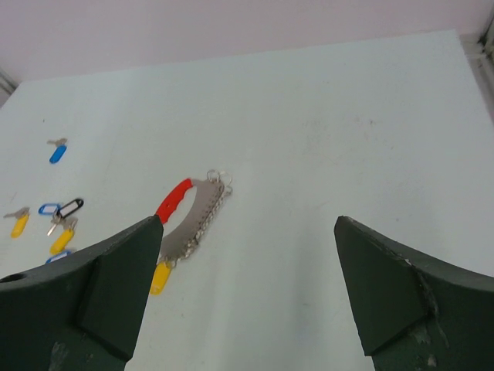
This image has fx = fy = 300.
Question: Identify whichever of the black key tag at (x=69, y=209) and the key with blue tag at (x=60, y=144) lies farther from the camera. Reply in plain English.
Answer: That's the key with blue tag.

